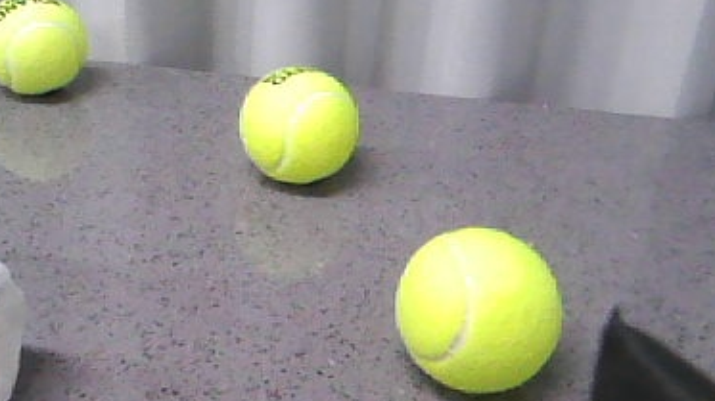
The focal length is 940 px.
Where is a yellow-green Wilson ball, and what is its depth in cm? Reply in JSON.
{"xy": [480, 304], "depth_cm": 36.5}
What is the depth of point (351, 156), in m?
0.583
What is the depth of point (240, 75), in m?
0.692
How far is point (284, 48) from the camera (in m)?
0.686
